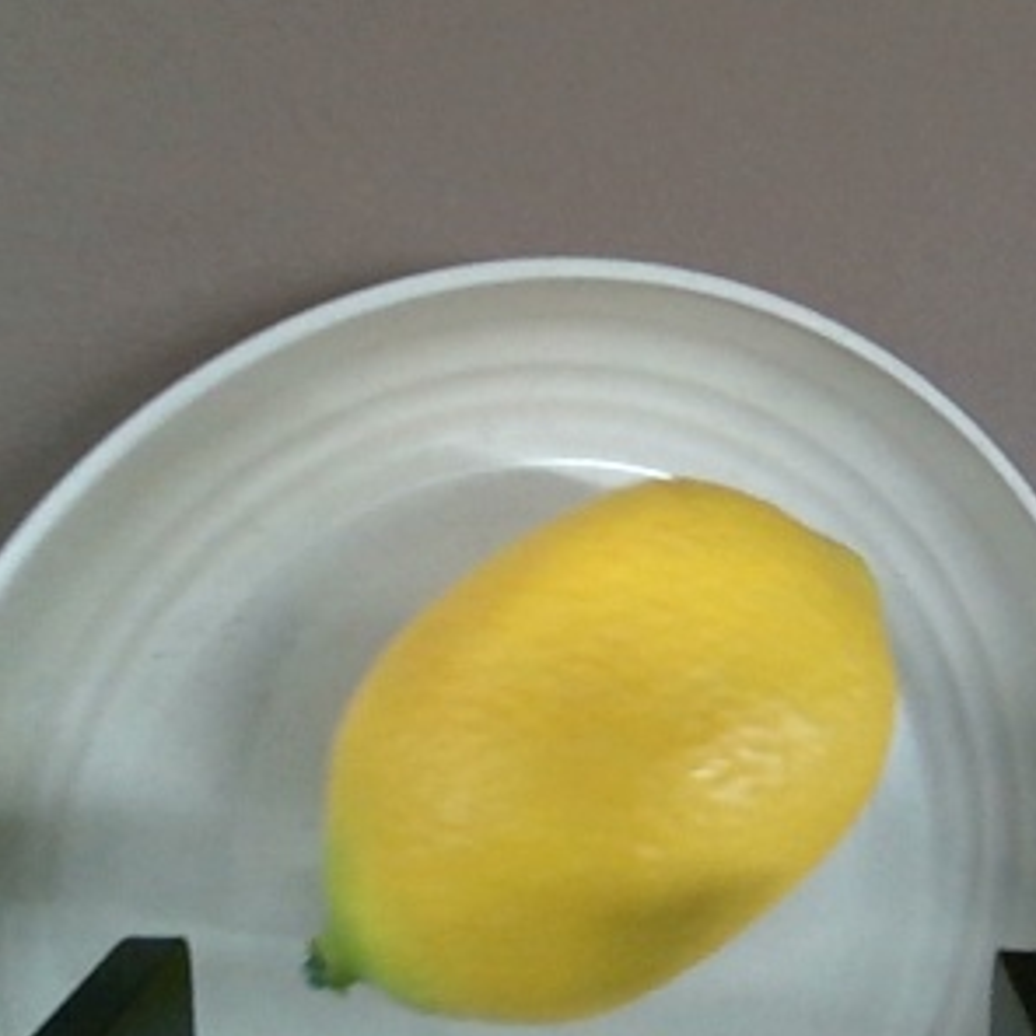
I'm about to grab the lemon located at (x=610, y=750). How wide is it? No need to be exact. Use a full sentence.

The real-world width of the lemon located at (x=610, y=750) is close to 0.07 m.

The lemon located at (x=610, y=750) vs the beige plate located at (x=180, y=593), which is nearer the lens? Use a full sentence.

Comparing the lemon located at (x=610, y=750) and the beige plate located at (x=180, y=593), the smaller distance from the camera belongs to the lemon.

